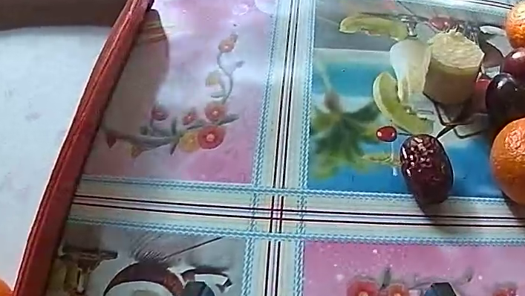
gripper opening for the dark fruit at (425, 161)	0.8 inches
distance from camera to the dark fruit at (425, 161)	7.0 inches
